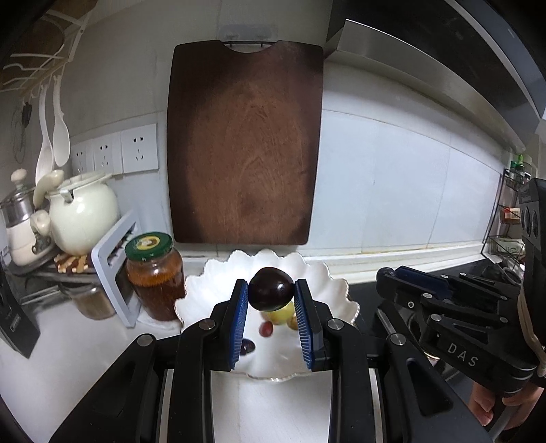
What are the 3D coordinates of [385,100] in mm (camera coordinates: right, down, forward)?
(238, -273, 325)

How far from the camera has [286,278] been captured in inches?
4.90

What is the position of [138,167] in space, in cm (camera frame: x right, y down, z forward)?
(-26.0, -12.7, 34.0)

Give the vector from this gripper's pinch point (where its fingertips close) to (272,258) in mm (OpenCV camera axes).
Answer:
(3, 21, 305)

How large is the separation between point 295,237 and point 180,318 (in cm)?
25.3

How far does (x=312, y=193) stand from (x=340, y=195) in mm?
82

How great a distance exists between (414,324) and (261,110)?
0.47 meters

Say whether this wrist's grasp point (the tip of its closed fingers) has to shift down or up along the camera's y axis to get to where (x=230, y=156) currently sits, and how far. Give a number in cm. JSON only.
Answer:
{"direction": "up", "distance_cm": 16.0}

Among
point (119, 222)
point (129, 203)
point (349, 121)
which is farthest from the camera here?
point (129, 203)

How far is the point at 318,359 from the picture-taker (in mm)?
63

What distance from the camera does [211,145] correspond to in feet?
1.06

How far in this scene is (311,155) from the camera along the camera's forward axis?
343 mm

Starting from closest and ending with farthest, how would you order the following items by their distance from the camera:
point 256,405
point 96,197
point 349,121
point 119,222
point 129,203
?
point 256,405 → point 96,197 → point 119,222 → point 349,121 → point 129,203

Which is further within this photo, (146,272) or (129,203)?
(129,203)

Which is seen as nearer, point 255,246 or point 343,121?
point 343,121

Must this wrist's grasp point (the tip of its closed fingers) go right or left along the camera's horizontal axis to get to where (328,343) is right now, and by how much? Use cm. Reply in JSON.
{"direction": "right", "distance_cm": 2.2}

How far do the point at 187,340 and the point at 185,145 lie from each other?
0.34 meters

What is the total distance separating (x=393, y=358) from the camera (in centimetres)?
5.2

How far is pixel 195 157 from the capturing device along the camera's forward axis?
328 mm

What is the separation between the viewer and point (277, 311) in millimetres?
318

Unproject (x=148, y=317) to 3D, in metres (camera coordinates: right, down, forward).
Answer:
(-0.229, 0.161, 0.322)

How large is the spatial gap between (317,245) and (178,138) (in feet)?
1.18

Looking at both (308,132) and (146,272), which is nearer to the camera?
(146,272)

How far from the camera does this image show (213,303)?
1.166 ft

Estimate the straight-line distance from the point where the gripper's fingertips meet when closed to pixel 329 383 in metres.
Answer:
0.23

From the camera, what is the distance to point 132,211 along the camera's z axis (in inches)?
13.84

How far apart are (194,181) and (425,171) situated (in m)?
0.53
